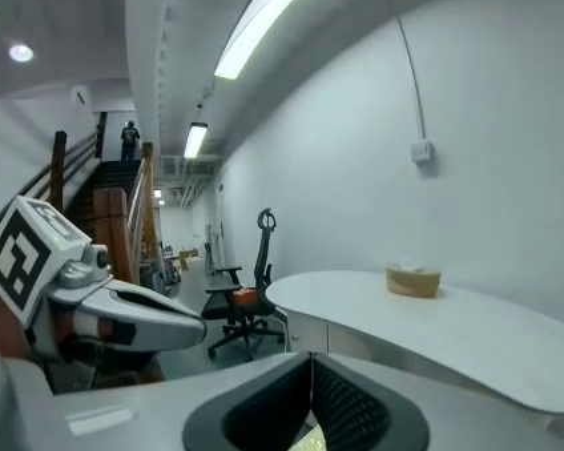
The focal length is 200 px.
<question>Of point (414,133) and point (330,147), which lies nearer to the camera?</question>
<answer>point (414,133)</answer>
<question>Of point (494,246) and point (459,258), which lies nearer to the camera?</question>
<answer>point (494,246)</answer>
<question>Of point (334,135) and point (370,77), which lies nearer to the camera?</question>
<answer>point (370,77)</answer>
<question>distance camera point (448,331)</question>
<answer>approx. 32.2 cm</answer>
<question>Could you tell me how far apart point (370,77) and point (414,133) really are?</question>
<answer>approx. 48.0 cm</answer>
